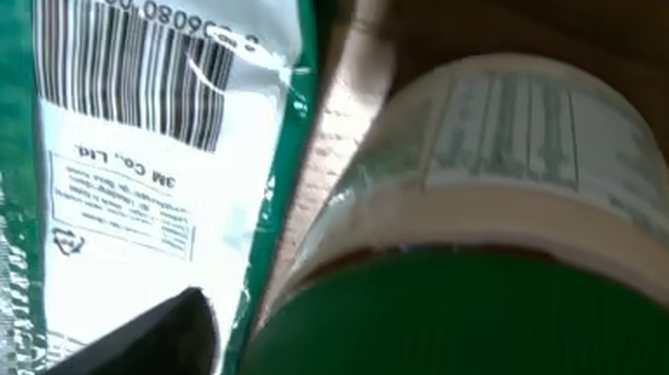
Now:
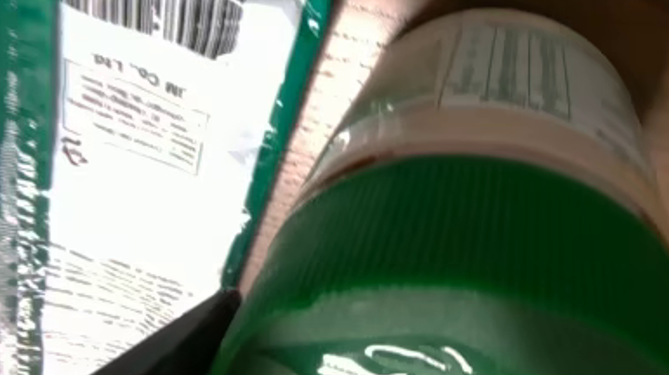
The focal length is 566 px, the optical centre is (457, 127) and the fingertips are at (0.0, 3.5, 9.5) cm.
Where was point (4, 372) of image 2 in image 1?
out of view
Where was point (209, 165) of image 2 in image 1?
[202, 251]
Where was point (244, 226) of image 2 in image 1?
[244, 309]
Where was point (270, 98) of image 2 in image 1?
[260, 182]
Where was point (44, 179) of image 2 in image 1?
[36, 270]
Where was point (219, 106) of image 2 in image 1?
[209, 193]
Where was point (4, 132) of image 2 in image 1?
out of view
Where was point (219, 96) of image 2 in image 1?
[208, 183]
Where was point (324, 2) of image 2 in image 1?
[309, 85]
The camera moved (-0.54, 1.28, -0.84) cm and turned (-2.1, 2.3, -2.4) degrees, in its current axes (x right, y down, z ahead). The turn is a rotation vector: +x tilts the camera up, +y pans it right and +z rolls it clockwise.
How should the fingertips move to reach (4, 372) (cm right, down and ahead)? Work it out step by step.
Match in image 1: out of view, so can't triangulate
Depth ≈ 19.8 cm
Right of the camera ≈ -16.1 cm
Down from the camera ≈ 8.7 cm
From the fingertips = (right, down, depth) - fingertips = (-16.1, 8.7, 19.8) - (0.0, 3.5, 9.5) = (-16.1, 5.2, 10.3) cm
If I closed now, would that point be between the fingertips? no
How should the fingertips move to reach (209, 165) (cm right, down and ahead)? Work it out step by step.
Match in image 1: (202, 251)
Lens distortion: small
With the camera's turn undone = (202, 251) rotated by (2.1, -2.3, 2.4) degrees = (171, 220)
Parallax in y = 220 - 165 = 55 px
Pixels from centre = 220 - 127 = 93 px
Depth = (focal length × move down - pixels from centre × move ahead) / parallax = (566 × 1.28 - 93 × (-0.84)) / 55 = (724.48 - (-78.12)) / 55 = 802.6 / 55 = 14.6 cm
Right of the camera = (x - centre x) × depth / focal length = (209 - 457) × 14.6 / 566 = -6.4 cm
Down from the camera = (y - centre y) × depth / focal length = (165 - 127) × 14.6 / 566 = 1.0 cm
From the fingertips = (right, down, depth) - fingertips = (-6.4, 1.0, 14.6) - (0.0, 3.5, 9.5) = (-6.4, -2.5, 5.1) cm
If I closed now, would that point be between the fingertips? no
